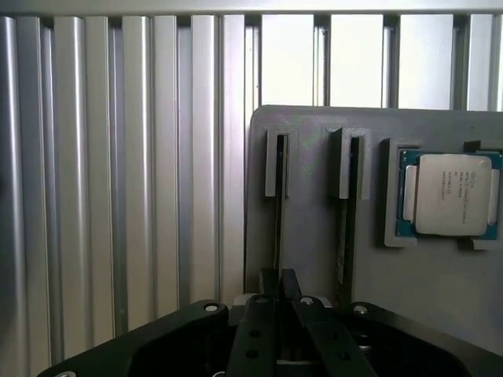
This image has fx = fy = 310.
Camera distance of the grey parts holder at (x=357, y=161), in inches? Around 5.9 in.
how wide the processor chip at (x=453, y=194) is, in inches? I'd estimate 1.5 in.
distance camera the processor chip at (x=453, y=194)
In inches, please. Its depth is about 6.2 in.
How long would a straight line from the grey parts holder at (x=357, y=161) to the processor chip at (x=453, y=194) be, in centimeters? ~5.6 cm
